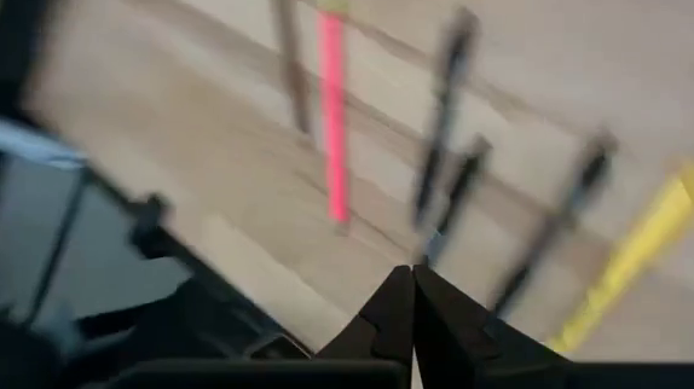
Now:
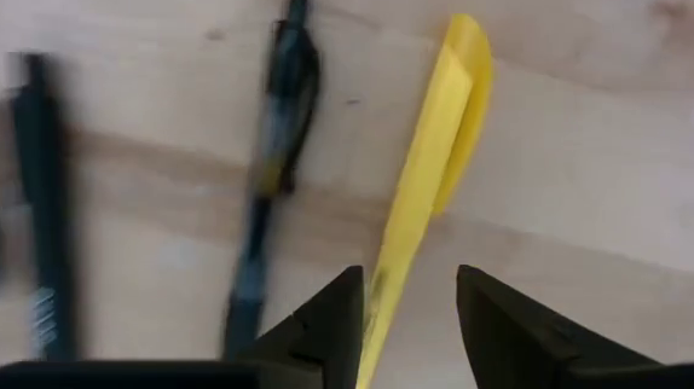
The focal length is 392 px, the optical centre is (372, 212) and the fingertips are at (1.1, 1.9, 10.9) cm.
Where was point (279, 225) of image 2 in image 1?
[556, 240]
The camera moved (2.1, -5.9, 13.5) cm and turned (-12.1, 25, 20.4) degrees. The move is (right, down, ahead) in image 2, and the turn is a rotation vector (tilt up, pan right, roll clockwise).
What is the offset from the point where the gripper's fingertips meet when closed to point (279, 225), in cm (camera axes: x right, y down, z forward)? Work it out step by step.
Same point in image 1: (556, 240)
Lens distortion: small
Without the rotation = (556, 240) rotated by (12.1, -25, -20.4) degrees = (361, 126)
Disparity in y = 126 - 225 = -99 px
Pixels from centre = 126 - 212 = -86 px
Depth = (focal length × move down - pixels from centre × move ahead) / disparity = (392 × (-5.9) - (-86) × 13.5) / (-99) = (-2312.8 - (-1161)) / (-99) = -1151.8 / (-99) = 11.6 cm
Right of the camera = (x - centre x) × depth / focal length = (279 - 372) × 11.6 / 392 = -2.8 cm
Down from the camera = (y - centre y) × depth / focal length = (225 - 212) × 11.6 / 392 = 0.4 cm
From the fingertips = (right, down, depth) - fingertips = (-2.8, 0.4, 11.6) - (1.1, 1.9, 10.9) = (-3.9, -1.5, 0.7) cm
If I closed now, would that point be between the fingertips? maybe
